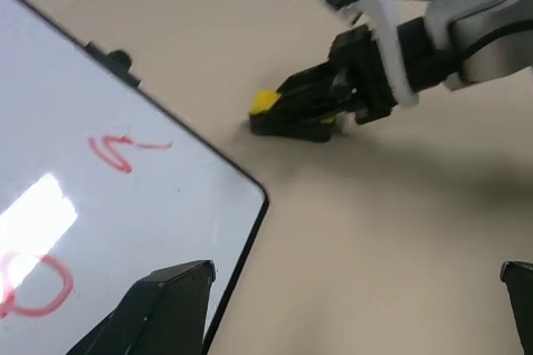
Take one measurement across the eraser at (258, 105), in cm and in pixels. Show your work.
True size: about 2.9 cm
Endpoints: (250, 114), (274, 90)
Apparent size = sqrt((274 - 250)^2 + (114 - 90)^2) = 34 px
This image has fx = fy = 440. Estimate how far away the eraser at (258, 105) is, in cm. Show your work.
Distance = focal length * true size / apparent size = 440 * 2.9 / 34 = 37.5 cm
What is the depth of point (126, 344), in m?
0.063
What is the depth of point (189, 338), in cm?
8.6
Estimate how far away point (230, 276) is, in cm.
25.1
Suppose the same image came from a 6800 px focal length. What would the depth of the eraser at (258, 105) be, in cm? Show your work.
Distance = focal length * true size / apparent size = 6800 * 2.9 / 34 = 580.0 cm
